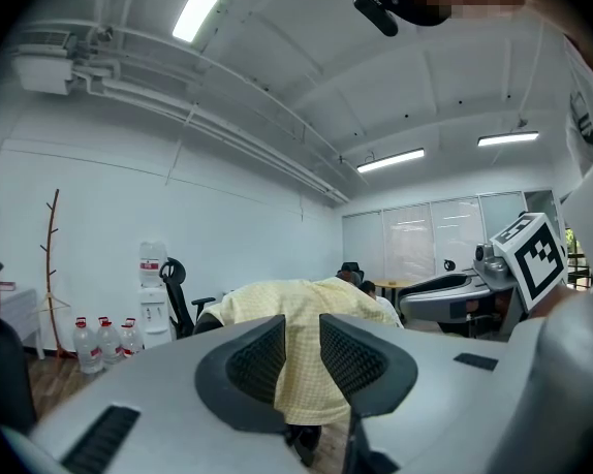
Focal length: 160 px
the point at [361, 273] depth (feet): 8.8
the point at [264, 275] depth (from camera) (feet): 8.0
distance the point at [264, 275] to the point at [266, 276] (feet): 0.1
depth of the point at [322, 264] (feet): 11.6
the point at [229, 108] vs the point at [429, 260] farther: point at [429, 260]
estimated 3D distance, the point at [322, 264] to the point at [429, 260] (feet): 7.5
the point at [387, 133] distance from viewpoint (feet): 7.7
